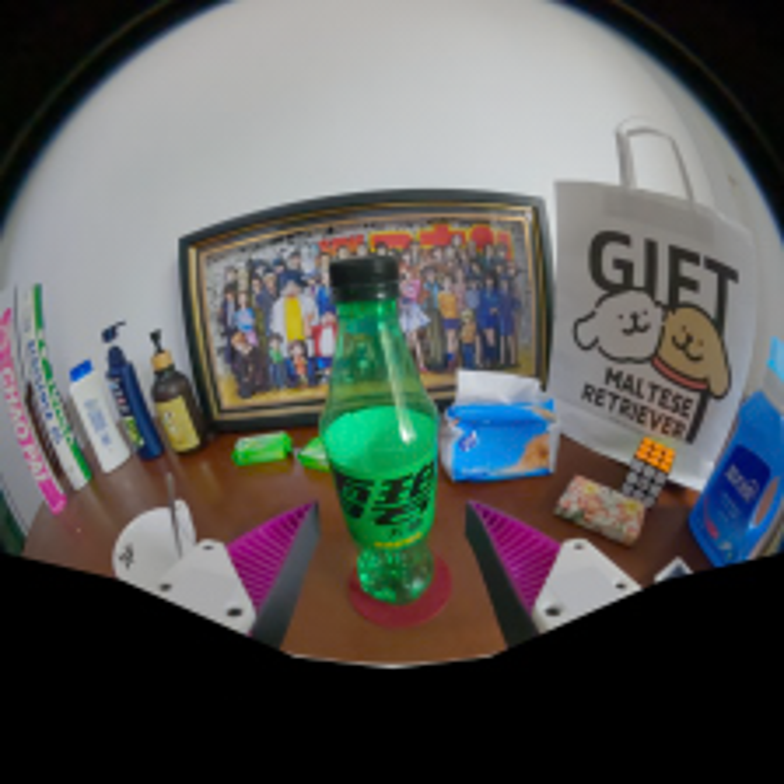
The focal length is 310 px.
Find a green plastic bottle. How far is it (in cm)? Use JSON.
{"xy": [379, 421], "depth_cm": 14.0}
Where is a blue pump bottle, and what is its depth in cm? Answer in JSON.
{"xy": [138, 411], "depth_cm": 37.8}
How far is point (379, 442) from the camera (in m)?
0.139
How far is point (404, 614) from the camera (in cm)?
19.8
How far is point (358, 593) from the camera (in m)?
0.219
